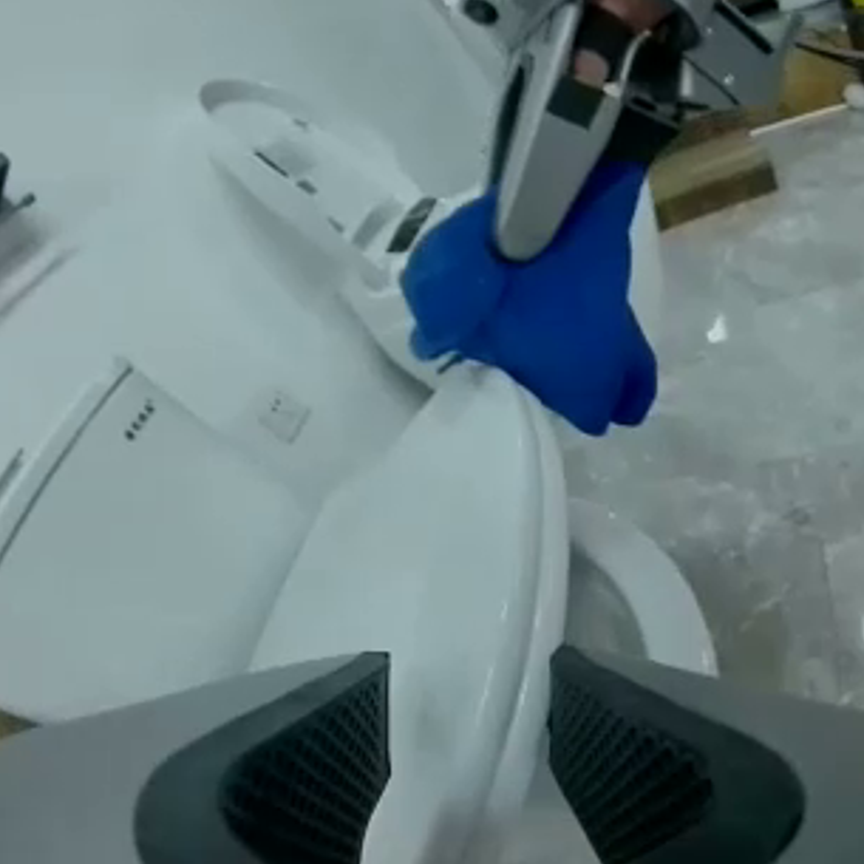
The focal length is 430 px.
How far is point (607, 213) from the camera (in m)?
0.172
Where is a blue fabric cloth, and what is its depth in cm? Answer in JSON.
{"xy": [550, 321], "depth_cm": 19.1}
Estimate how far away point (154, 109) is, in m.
0.630
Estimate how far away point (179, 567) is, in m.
0.379
